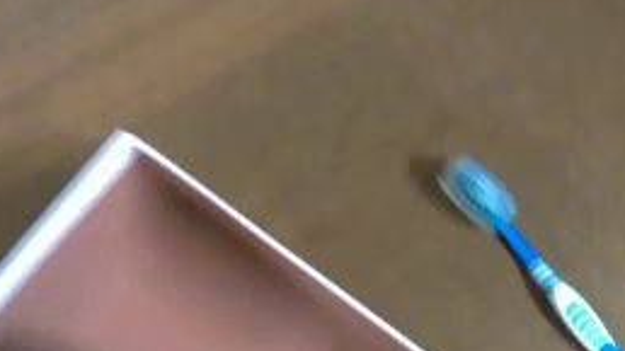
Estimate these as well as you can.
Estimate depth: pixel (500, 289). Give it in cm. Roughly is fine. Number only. 36
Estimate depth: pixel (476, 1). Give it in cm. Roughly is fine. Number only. 41
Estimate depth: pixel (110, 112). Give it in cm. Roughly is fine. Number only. 41
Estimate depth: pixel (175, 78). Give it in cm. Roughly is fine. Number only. 41
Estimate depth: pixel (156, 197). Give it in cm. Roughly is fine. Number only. 36
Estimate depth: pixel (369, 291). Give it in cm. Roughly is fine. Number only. 36
